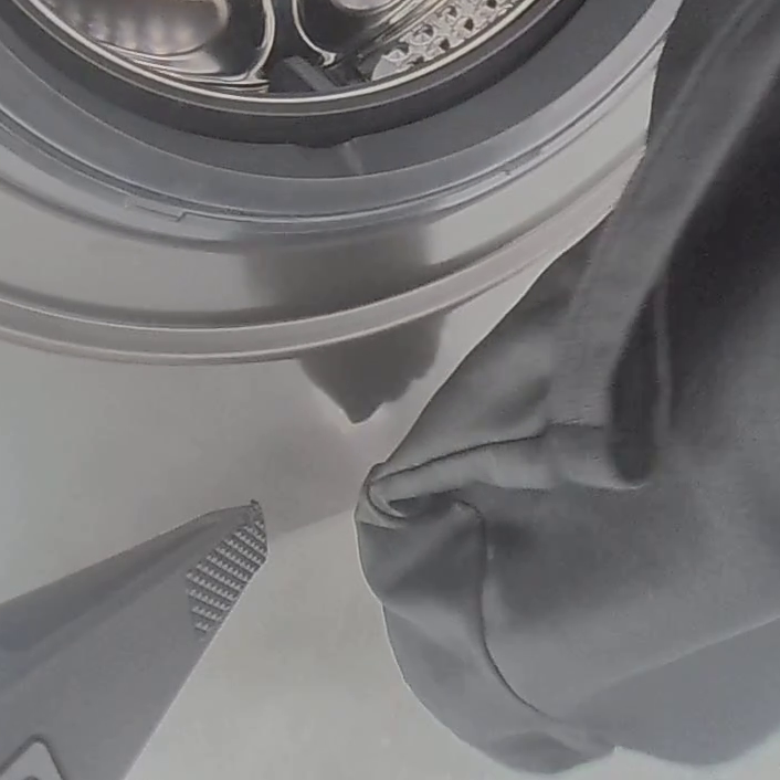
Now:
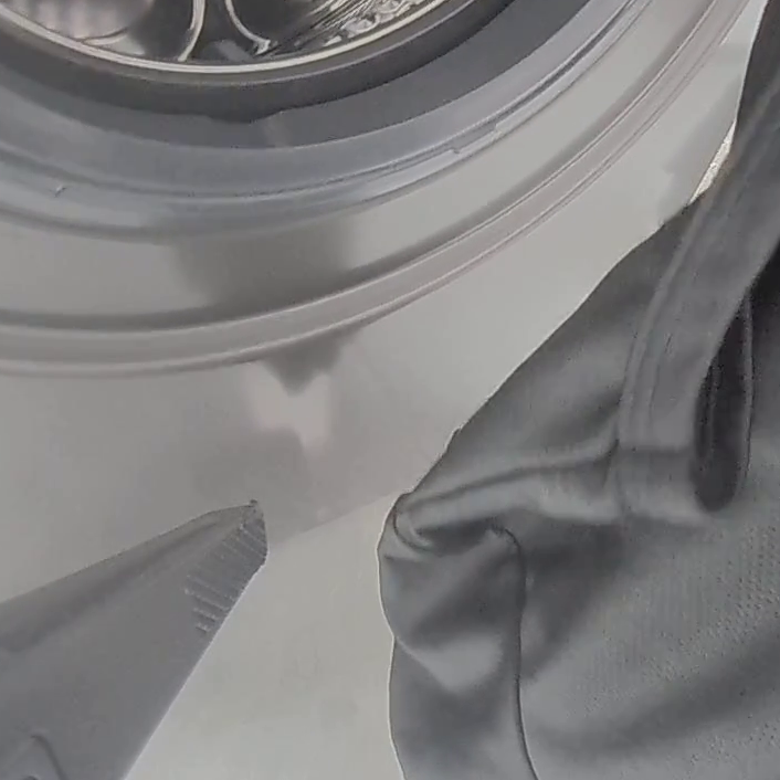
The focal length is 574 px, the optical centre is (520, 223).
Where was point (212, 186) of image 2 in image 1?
[302, 206]
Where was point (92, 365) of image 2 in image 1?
[195, 356]
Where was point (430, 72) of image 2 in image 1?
[486, 96]
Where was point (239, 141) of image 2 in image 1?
[323, 167]
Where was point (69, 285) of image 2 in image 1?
[179, 290]
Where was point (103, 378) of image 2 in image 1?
[204, 367]
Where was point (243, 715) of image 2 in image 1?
[306, 671]
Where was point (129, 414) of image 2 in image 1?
[224, 398]
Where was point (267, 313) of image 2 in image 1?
[346, 310]
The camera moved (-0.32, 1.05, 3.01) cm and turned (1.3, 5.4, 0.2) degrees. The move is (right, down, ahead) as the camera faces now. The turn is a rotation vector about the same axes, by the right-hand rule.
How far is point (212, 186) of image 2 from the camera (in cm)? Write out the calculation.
Same point in image 1: (302, 206)
Lens distortion: too large to triangulate
Depth ~ 16.9 cm
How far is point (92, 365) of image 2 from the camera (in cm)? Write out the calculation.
Same point in image 1: (195, 356)
Lens distortion: too large to triangulate
Depth ~ 16.9 cm
